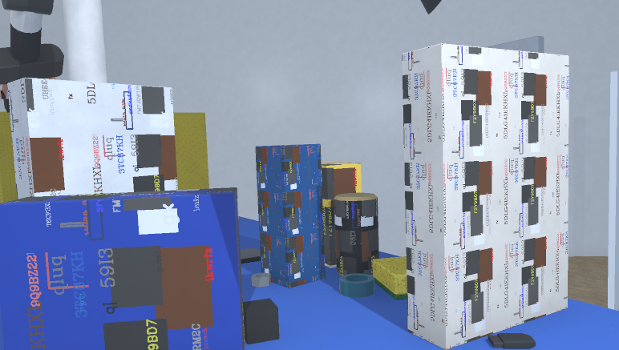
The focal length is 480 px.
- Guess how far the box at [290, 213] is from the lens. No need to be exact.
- 67 centimetres
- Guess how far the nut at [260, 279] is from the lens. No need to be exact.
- 68 centimetres
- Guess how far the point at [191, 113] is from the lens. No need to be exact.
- 153 centimetres
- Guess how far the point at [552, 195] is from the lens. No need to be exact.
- 53 centimetres
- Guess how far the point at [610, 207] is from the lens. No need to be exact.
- 229 centimetres
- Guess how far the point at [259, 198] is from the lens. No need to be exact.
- 71 centimetres
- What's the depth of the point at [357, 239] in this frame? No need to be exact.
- 70 centimetres
